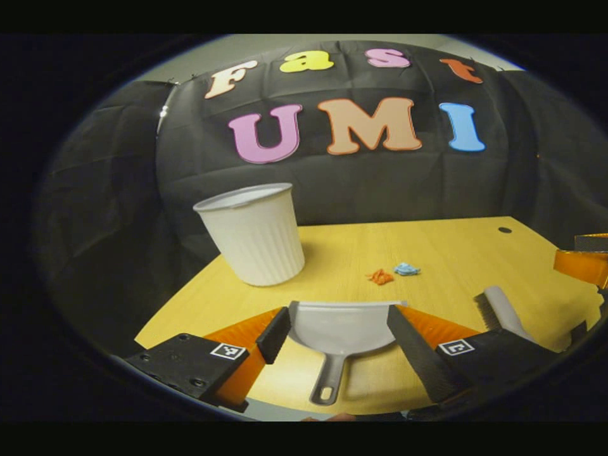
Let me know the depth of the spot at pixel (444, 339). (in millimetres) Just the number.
67
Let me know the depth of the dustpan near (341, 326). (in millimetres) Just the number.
277
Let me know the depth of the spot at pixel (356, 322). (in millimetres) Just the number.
281
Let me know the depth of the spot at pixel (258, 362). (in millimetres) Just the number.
80
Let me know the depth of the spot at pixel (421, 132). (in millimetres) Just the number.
506
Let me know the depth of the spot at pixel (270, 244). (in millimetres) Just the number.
383
